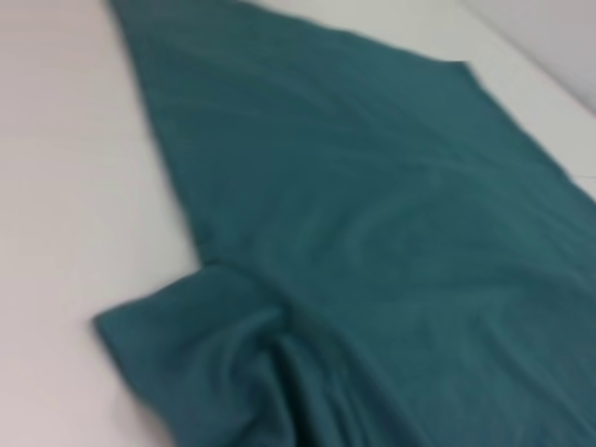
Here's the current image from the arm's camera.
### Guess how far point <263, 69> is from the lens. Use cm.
54.2cm

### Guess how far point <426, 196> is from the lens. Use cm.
49.6cm

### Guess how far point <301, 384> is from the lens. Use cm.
29.1cm

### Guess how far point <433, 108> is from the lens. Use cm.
65.3cm

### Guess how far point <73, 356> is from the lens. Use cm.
25.6cm

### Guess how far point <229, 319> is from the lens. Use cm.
30.4cm

